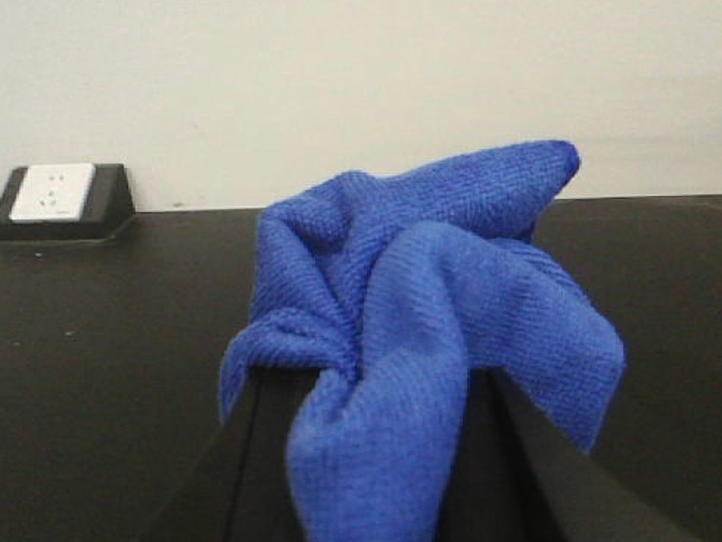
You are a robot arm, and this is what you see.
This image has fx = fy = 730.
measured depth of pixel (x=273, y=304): 0.12 metres.
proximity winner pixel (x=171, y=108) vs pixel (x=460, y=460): Pixel (x=460, y=460).
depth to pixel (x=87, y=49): 0.87 metres.
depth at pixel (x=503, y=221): 0.13 metres.
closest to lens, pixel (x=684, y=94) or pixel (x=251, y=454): Pixel (x=251, y=454).
